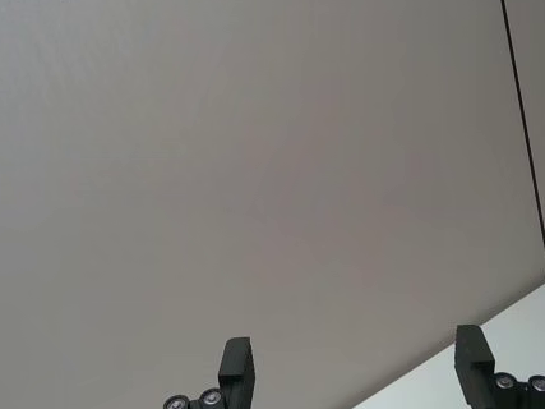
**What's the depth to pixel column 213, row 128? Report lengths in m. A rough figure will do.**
about 0.35 m

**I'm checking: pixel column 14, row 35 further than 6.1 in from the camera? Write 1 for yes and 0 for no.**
1

